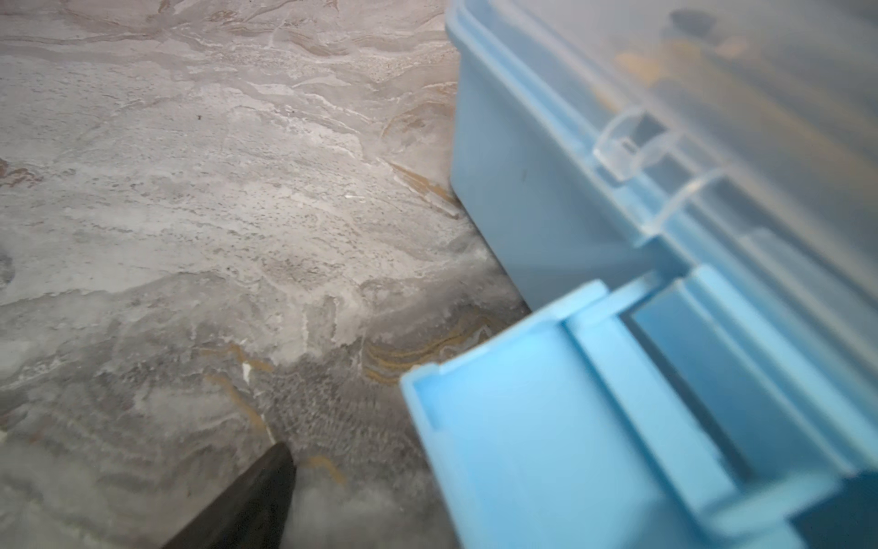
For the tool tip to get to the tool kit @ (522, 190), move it 0.033 metres right, 0.067 metres up and 0.046 metres forward.
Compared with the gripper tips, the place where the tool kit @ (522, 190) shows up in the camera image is higher.
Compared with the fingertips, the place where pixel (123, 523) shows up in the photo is lower.
